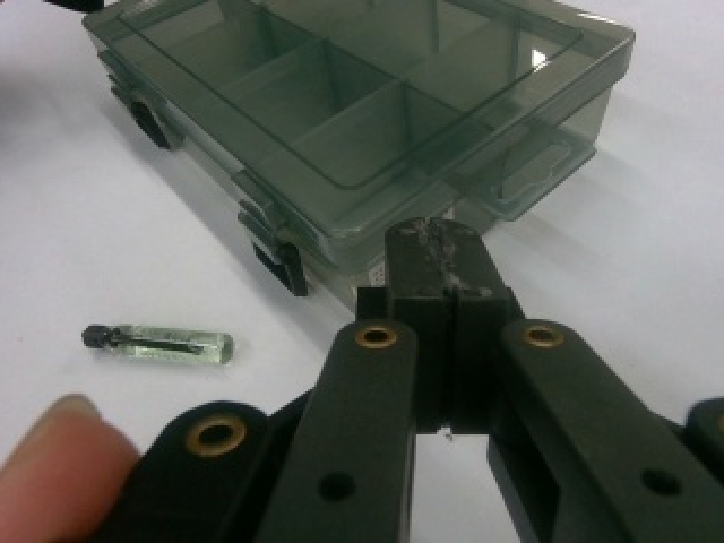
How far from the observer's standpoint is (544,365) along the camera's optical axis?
0.068 metres

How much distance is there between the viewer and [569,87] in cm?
15.3

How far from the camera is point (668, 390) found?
0.135 metres

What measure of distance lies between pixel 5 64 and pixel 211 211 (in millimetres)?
230

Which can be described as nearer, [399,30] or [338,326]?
[338,326]

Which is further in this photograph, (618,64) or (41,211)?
(41,211)

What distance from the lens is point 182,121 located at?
183mm

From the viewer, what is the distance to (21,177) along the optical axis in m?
0.247

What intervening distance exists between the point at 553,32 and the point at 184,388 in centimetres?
18.3

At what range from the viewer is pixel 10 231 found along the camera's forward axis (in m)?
0.224

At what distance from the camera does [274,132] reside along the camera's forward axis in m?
0.159

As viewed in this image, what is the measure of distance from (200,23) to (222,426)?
8.95 inches

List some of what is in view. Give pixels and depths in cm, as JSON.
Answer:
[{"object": "box", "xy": [367, 102], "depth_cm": 16.9}, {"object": "vial", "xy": [164, 342], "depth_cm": 16.5}]

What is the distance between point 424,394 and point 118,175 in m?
0.207

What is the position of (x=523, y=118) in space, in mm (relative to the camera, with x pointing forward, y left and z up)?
(147, -50, 47)

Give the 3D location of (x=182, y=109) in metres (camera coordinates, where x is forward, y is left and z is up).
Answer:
(0.176, 0.063, 0.057)

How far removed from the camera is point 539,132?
0.155 m
